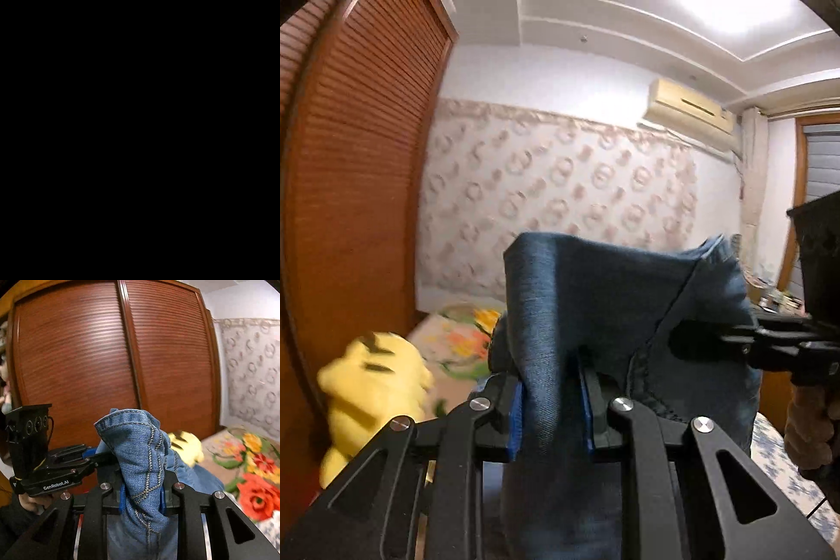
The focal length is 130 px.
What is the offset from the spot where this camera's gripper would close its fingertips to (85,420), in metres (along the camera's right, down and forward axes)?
(-0.331, -0.044, 0.649)

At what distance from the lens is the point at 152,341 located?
79.2 centimetres

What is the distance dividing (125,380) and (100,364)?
0.189m

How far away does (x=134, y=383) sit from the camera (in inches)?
34.05

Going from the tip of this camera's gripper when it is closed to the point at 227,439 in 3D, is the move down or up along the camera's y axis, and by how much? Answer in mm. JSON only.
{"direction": "down", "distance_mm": 112}

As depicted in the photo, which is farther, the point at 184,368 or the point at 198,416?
the point at 198,416

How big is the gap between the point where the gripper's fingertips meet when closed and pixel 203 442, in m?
0.991

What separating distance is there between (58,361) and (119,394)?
436 millimetres

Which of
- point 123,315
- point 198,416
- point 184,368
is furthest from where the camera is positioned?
point 198,416

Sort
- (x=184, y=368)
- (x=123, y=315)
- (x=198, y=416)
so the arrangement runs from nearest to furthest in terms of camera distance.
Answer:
(x=123, y=315) → (x=184, y=368) → (x=198, y=416)

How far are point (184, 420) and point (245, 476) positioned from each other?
25.94 inches

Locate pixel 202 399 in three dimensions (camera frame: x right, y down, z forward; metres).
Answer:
(0.578, -0.202, 1.144)

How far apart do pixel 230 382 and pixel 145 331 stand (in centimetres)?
146.6

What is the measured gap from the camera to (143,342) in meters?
0.771

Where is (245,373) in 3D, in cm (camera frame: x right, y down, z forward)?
(135.6, -63.0, 126.7)

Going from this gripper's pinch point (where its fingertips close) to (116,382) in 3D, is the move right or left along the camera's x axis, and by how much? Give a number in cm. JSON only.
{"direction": "left", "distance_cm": 14.6}

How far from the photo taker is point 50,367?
2.006 ft

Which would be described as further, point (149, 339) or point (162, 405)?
point (162, 405)

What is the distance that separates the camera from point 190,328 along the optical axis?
90.4 cm

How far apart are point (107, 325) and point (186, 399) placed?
804 millimetres

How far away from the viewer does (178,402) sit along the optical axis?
1007 mm

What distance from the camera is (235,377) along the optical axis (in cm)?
143.5

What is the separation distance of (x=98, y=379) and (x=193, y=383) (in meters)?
0.753

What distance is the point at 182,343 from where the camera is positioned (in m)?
0.898

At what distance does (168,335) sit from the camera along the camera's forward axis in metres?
0.831

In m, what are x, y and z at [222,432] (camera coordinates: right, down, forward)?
(0.741, 0.105, 1.047)
